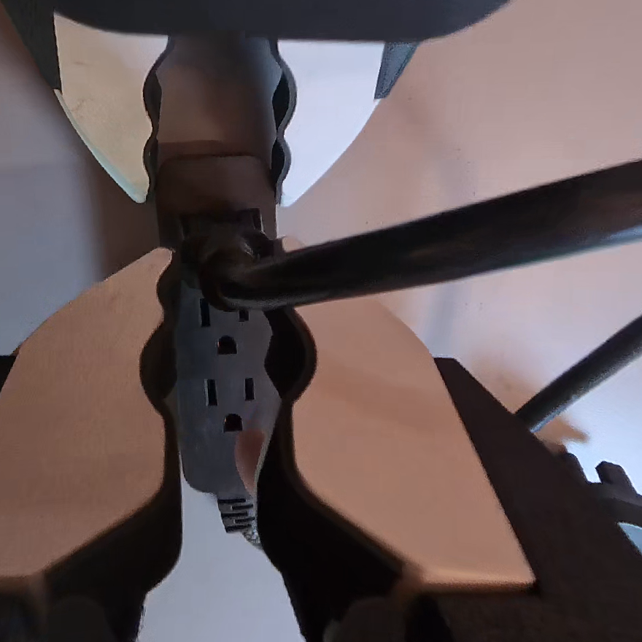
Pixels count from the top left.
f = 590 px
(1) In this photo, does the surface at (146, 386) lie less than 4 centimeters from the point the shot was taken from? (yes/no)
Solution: No.
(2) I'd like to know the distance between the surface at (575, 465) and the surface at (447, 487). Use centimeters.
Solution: Around 18.3 centimeters.
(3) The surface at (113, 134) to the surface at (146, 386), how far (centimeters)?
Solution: Around 9.5 centimeters.
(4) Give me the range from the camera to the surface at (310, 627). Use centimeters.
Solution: Around 22.1 centimeters.
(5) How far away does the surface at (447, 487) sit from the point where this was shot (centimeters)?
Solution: Around 7.6 centimeters.
